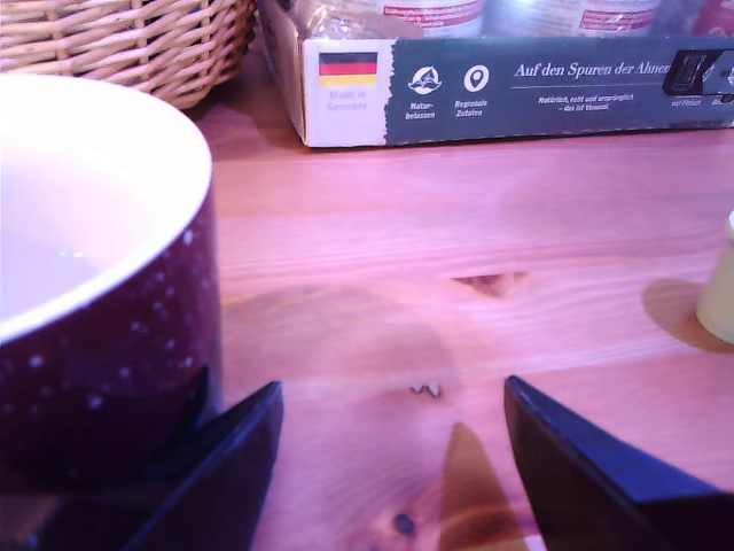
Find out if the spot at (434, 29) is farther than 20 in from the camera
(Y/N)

N

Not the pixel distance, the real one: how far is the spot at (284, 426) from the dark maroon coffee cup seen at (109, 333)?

About 3.1 in, straight-line.

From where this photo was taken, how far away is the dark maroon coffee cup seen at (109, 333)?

Depth: 2.8 in.

